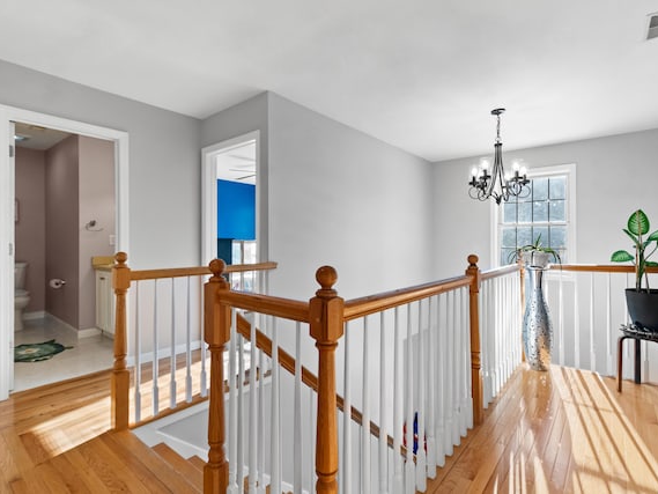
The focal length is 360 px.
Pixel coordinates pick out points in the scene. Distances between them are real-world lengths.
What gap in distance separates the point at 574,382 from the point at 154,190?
401cm

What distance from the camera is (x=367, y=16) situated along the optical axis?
206cm

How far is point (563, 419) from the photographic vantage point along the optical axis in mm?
2189

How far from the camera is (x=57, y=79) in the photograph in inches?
114

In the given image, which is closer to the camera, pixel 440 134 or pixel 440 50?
pixel 440 50

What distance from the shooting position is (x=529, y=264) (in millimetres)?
2980

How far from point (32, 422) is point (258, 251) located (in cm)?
183

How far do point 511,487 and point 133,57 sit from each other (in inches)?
135

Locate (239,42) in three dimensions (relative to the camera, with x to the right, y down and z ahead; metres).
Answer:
(-0.58, -1.34, 2.36)

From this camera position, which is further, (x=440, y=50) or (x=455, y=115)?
(x=455, y=115)

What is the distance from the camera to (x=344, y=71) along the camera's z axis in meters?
2.70

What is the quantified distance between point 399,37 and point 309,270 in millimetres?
2013

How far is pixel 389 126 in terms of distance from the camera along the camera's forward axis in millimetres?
3959

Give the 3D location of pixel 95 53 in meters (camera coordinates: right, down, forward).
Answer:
(-1.63, -1.35, 2.55)

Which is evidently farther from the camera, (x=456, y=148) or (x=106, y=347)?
(x=456, y=148)

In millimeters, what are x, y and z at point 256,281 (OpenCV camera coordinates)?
(-602, 288, 2997)

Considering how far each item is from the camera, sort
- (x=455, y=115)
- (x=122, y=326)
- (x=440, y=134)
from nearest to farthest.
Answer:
(x=122, y=326) < (x=455, y=115) < (x=440, y=134)

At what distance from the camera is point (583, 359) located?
4201 mm

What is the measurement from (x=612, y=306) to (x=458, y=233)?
2.07 meters

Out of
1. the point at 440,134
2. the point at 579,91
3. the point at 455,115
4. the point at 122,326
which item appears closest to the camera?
the point at 122,326

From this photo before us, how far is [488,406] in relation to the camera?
2362mm

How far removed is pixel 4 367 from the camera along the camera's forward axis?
2.63 metres

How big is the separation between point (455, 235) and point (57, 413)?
492 centimetres
